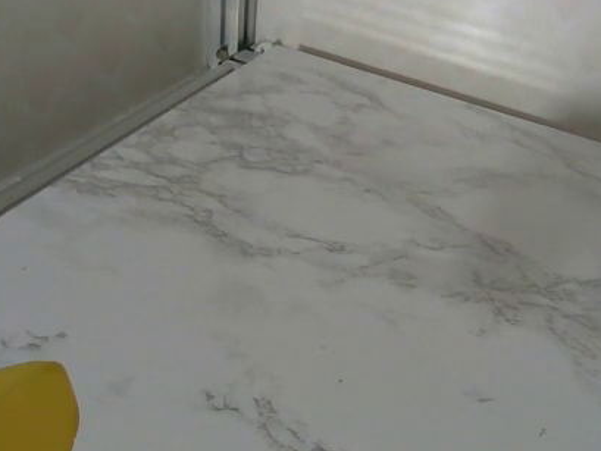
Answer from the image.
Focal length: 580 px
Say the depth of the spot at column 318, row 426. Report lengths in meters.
I'd say 0.216 meters.
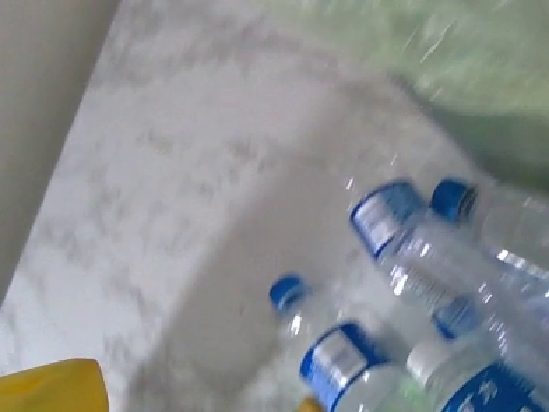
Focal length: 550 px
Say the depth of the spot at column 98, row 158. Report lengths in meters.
I'd say 0.699 meters.
